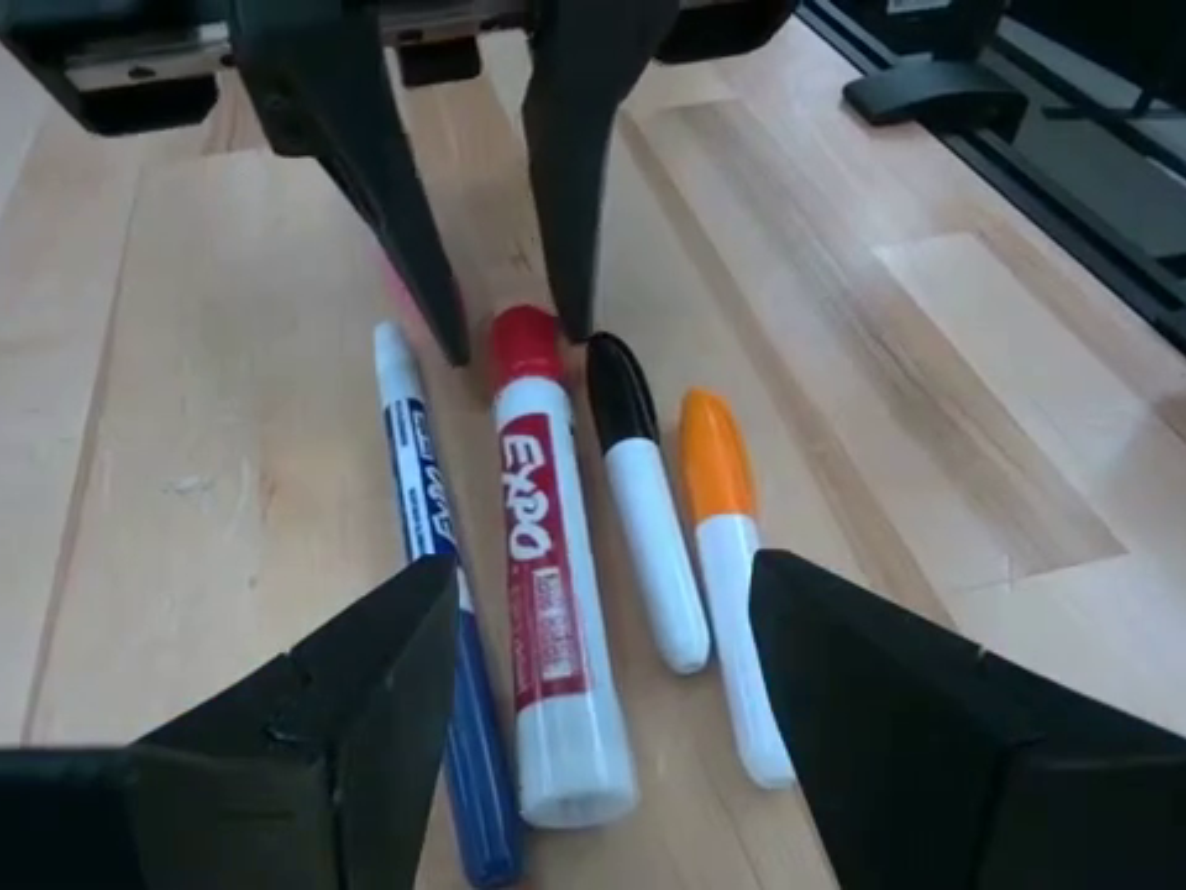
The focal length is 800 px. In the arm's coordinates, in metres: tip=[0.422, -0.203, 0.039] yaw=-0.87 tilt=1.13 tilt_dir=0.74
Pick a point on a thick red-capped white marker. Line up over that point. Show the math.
Thick red-capped white marker: pixel (547, 616)
Going straight down, the gripper lands at: (615, 695)
Gap right in the picture ≈ -0.010 m
Gap up in the picture ≈ 0.014 m
Picture right, in the arm's axes = (cos(yaw), sin(yaw)) = (cos(-0.87), sin(-0.87)) = (0.645, -0.764)
Picture up, in the arm's axes = (-sin(yaw), cos(yaw)) = (0.764, 0.645)
Move = gap right × picture right + gap up × picture up = -0.010 × (0.645, -0.764) + 0.014 × (0.764, 0.645) = (0.004, 0.017) m
New position = tip + move = (0.422, -0.203) + (0.004, 0.017) = (0.426, -0.186) m
Length of the move = √(0.004² + 0.017²) = 0.017 m
Lined up already (within 0.02 m)? 0.017 < 0.02, so yes
